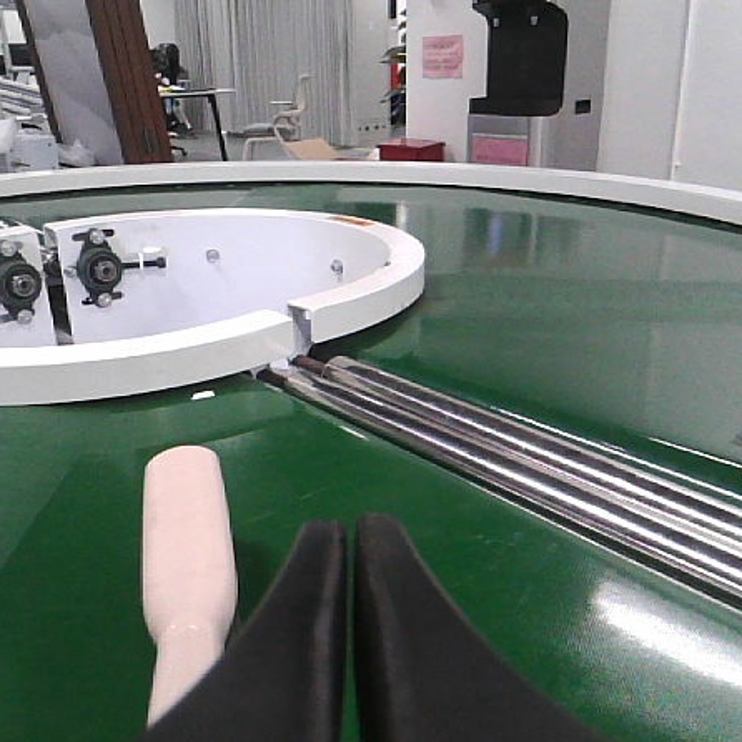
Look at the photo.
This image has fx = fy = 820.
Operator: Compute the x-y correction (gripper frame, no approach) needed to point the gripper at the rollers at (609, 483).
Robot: The in-plane displacement from the gripper axis to the rollers at (609, 483) amounts to 16.4cm to the right and 17.1cm down.
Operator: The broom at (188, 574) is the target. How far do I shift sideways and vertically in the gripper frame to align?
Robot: Aligning the claw with the broom at (188, 574) in gripper coordinates takes 5.9cm to the left and 12.0cm down.
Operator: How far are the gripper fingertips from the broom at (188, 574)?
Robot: Distance is 21.7cm.
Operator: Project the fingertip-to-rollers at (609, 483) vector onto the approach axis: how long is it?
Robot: That'd be 33.7cm.
